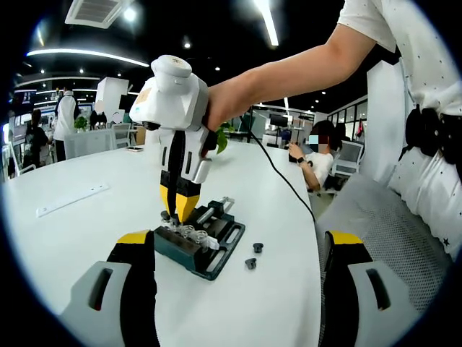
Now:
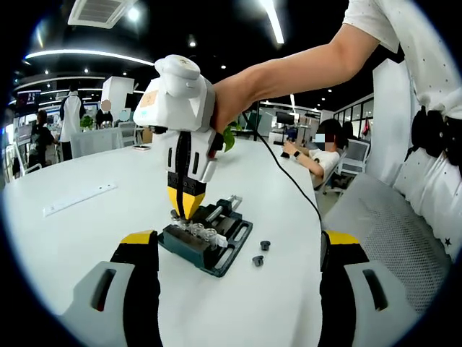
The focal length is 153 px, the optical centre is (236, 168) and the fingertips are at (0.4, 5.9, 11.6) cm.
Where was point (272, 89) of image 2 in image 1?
[268, 91]
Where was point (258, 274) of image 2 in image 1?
[251, 277]
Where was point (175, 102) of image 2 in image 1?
[167, 99]
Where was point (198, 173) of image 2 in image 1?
[190, 173]
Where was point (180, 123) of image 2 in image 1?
[171, 120]
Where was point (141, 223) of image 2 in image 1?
[133, 224]
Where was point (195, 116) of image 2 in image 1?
[185, 113]
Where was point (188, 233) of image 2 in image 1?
[178, 235]
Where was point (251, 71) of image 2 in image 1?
[248, 74]
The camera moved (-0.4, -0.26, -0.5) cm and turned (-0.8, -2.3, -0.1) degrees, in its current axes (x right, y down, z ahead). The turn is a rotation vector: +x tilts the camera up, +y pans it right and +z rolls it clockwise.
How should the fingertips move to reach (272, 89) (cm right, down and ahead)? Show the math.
Same point in image 1: (268, 91)
Lens distortion: too large to triangulate
Depth ≈ 18.5 cm
Right of the camera ≈ 5.0 cm
Down from the camera ≈ -10.8 cm
From the fingertips = (right, down, depth) - fingertips = (5.0, -10.8, 18.5) - (0.4, 5.9, 11.6) = (4.6, -16.7, 6.9) cm
Is that point where the fingertips would close? no
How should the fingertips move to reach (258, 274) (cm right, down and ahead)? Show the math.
Same point in image 1: (251, 277)
Lens distortion: too large to triangulate
Depth ≈ 19.8 cm
Right of the camera ≈ 3.5 cm
Down from the camera ≈ 16.7 cm
From the fingertips = (right, down, depth) - fingertips = (3.5, 16.7, 19.8) - (0.4, 5.9, 11.6) = (3.1, 10.8, 8.2) cm
Is that point where the fingertips would close? no
